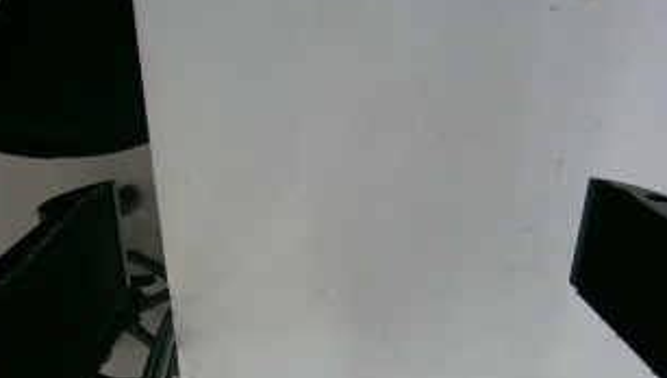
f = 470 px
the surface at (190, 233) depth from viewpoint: 11.3 inches
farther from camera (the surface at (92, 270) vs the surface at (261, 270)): The surface at (261, 270)
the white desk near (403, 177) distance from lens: 11.0 inches
